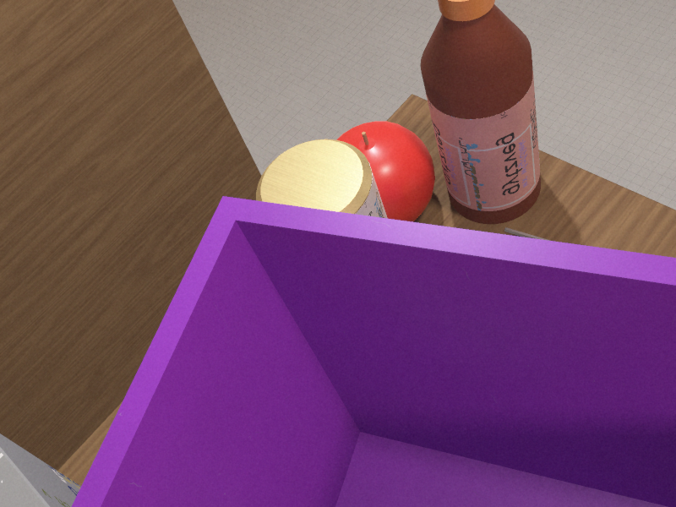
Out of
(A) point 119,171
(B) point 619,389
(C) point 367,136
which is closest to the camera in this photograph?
(B) point 619,389

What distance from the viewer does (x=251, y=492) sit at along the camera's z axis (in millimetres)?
362

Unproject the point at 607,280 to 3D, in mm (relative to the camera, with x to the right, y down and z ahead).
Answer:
(87, 9, 265)

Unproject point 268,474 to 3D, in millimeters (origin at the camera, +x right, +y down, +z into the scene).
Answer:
(-32, 101, 375)

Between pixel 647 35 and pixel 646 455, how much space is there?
152.5 cm

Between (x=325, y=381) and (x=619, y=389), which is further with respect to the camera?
(x=325, y=381)

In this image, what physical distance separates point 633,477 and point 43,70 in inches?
24.60

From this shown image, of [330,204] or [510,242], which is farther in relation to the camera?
[330,204]

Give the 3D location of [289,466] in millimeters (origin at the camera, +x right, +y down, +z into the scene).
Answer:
(-23, 103, 397)

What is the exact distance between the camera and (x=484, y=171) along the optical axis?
50.4 cm

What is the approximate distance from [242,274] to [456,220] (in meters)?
0.264

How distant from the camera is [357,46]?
6.263 ft

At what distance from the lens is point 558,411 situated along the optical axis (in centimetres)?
36.6

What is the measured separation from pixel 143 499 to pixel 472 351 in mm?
144

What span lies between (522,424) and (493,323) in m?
0.100

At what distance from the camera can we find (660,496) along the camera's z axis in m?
0.414

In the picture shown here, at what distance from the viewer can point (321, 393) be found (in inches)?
16.59

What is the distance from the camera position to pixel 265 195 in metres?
0.449

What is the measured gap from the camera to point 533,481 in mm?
447

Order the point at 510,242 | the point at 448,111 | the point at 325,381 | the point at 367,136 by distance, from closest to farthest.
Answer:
the point at 510,242 < the point at 325,381 < the point at 448,111 < the point at 367,136

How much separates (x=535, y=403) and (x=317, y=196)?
0.516 ft

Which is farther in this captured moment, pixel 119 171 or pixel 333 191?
pixel 119 171

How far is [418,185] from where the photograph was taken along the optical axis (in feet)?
1.716
